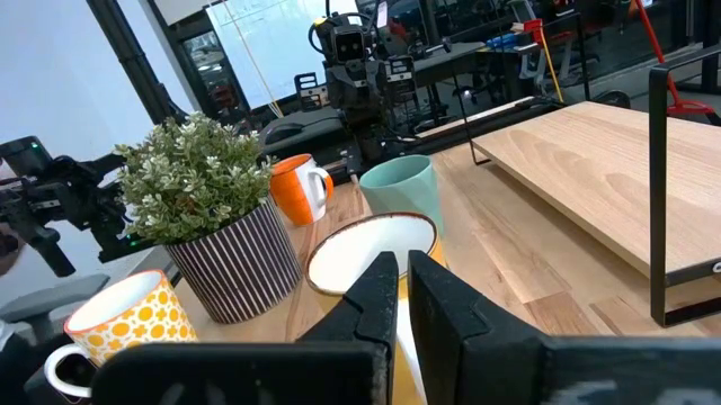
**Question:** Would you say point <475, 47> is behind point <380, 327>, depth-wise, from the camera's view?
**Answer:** Yes.

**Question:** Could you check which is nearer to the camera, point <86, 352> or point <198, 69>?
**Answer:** point <86, 352>

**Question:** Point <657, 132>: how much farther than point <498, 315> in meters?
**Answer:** 0.129

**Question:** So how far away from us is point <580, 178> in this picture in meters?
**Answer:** 0.383

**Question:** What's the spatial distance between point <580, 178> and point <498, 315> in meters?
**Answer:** 0.377

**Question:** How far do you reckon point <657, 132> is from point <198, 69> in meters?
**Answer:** 3.992

